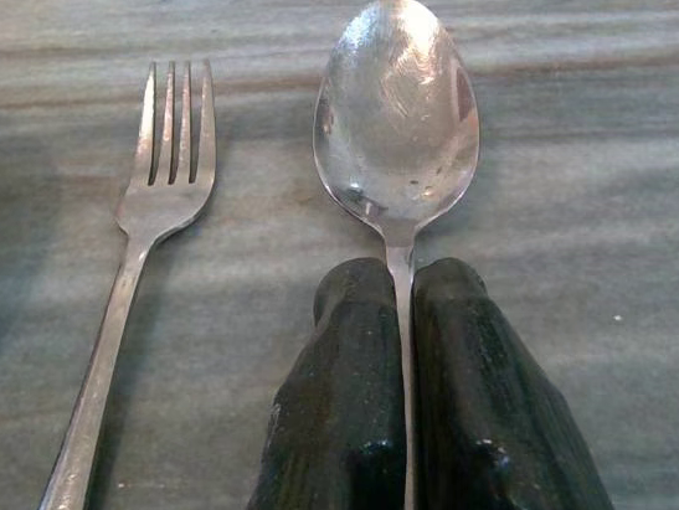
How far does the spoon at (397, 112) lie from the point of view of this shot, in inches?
4.9 inches

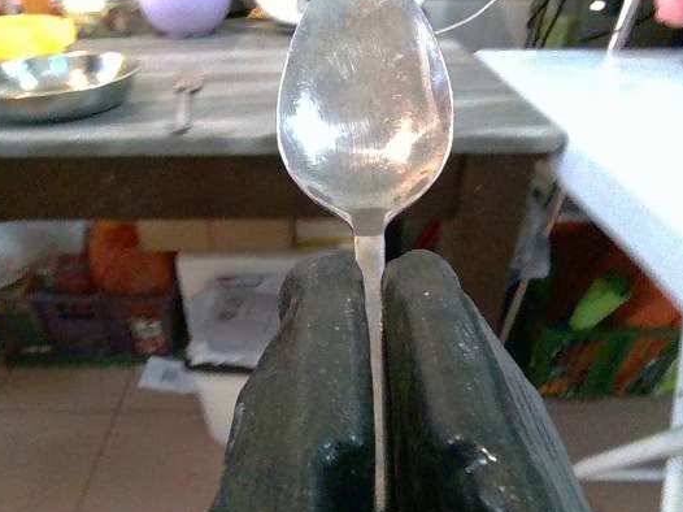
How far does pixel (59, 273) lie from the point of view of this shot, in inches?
42.0 inches

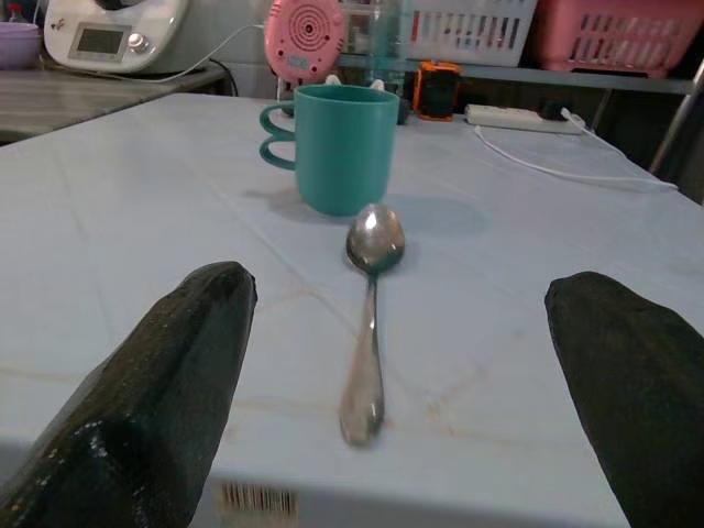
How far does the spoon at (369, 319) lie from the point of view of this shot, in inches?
9.9 inches

